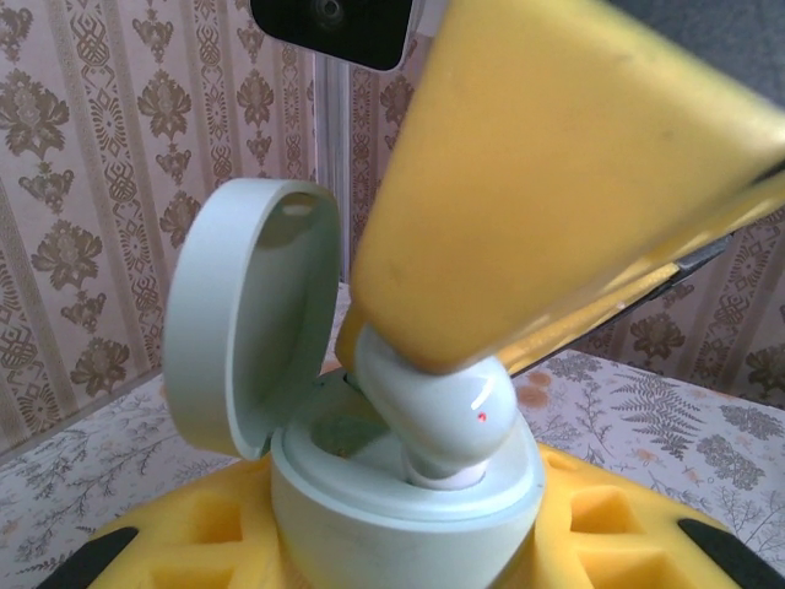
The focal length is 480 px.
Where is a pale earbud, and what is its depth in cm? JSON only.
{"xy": [450, 420], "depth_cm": 4.8}
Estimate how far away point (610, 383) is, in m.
0.593
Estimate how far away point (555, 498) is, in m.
0.065
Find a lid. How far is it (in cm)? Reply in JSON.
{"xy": [254, 285], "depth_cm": 8.0}
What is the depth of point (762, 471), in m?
0.470
